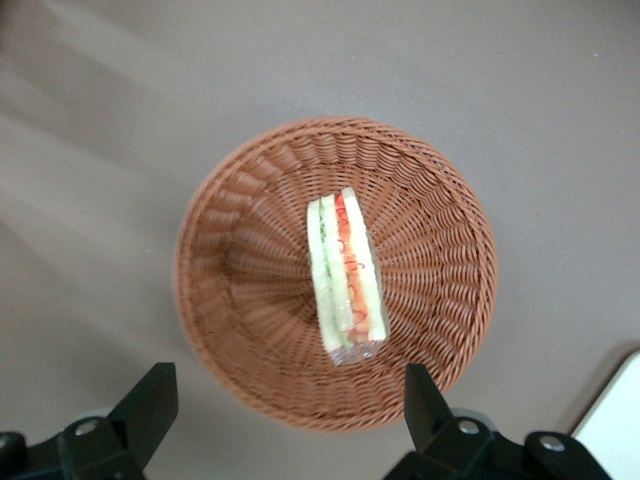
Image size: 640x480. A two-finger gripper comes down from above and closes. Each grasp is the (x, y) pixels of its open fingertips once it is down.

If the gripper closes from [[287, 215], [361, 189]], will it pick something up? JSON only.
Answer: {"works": false, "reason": "slips"}

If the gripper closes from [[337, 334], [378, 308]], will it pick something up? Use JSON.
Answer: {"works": false, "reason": "too_narrow"}

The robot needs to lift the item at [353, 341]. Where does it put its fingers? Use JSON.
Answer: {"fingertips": [[301, 292], [391, 274]]}

